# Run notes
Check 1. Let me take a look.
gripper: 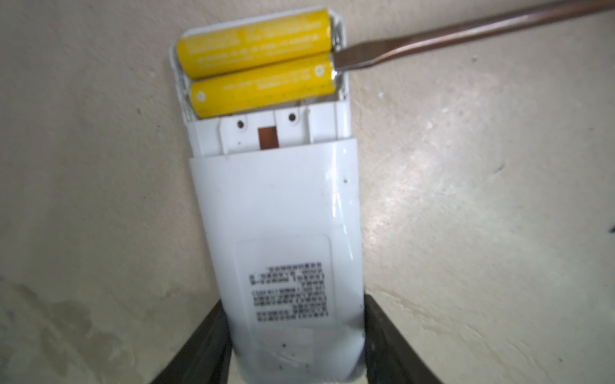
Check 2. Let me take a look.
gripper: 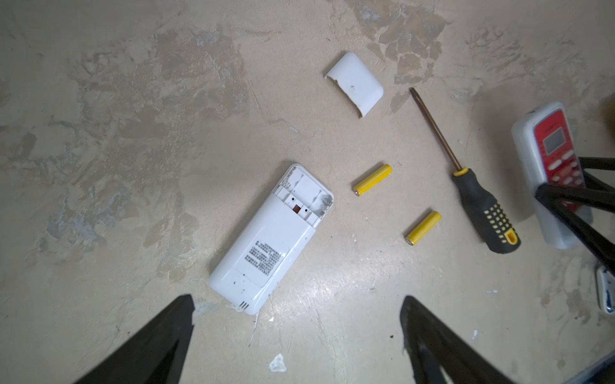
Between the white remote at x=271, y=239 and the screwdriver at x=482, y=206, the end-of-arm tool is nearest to the white remote.
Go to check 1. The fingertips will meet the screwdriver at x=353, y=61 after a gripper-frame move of 1.8 cm to the right, 9.0 cm up and 1.0 cm forward.
